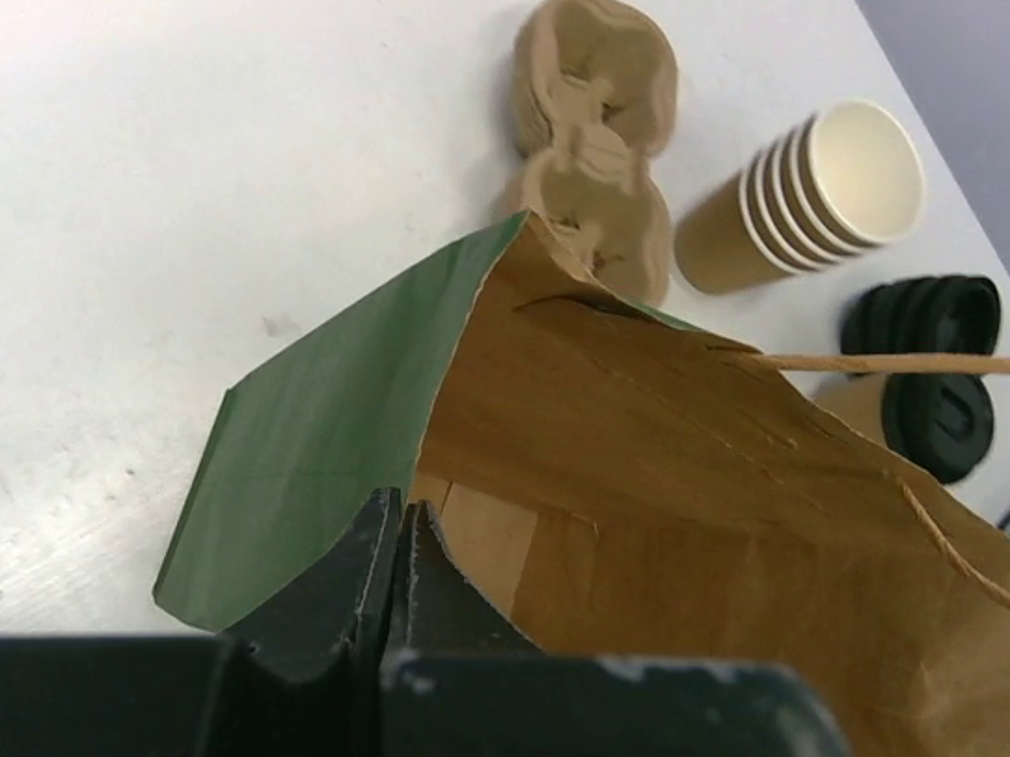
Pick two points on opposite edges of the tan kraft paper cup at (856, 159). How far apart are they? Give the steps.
Real span ~ 8.4 cm
Opposite edges: (837, 104), (886, 243)
Span in the image = sqrt((886 - 837)**2 + (243 - 104)**2) = 147 px
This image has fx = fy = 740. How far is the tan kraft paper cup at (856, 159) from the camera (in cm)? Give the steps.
Depth = focal length * real span / span in the image = 740 * 8.4 / 147 = 42.3 cm
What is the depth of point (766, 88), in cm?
59.7
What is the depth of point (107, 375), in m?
0.39
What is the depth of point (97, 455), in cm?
38.4
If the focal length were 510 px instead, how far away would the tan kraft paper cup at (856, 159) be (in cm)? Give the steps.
Depth = focal length * real span / span in the image = 510 * 8.4 / 147 = 29.1 cm
